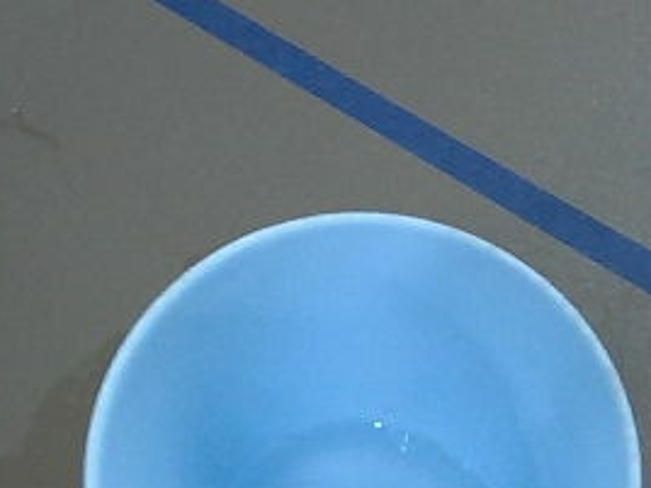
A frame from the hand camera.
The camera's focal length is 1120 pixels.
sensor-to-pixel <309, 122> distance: 0.285 meters
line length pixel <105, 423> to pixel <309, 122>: 0.139 meters
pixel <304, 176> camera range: 0.277 meters
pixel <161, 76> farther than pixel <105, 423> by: 0.132 meters
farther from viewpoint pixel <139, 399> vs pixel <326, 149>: Pixel <326, 149>
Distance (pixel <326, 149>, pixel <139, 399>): 0.122 meters
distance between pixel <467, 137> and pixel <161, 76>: 0.081 meters
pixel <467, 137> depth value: 0.282 meters
